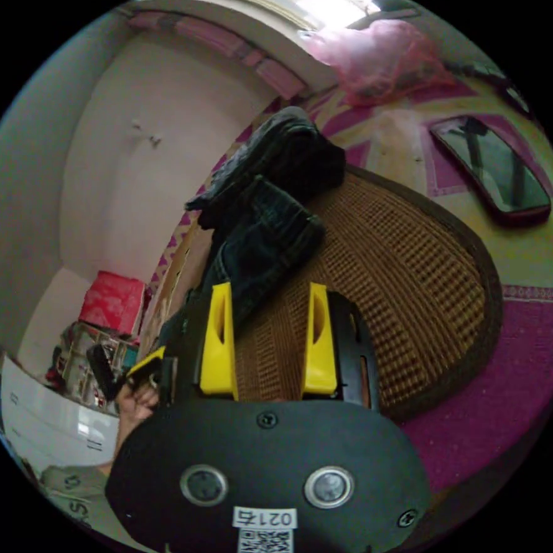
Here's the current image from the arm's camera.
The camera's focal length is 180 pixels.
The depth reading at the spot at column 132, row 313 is 8.6 feet.
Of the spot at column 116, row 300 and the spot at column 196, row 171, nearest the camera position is the spot at column 196, row 171.
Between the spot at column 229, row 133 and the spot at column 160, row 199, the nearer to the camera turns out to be the spot at column 229, row 133.
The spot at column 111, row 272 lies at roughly 8.5 feet from the camera.
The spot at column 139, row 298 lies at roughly 9.2 feet from the camera.
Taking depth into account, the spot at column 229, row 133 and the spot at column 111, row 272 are 11.0 feet apart.
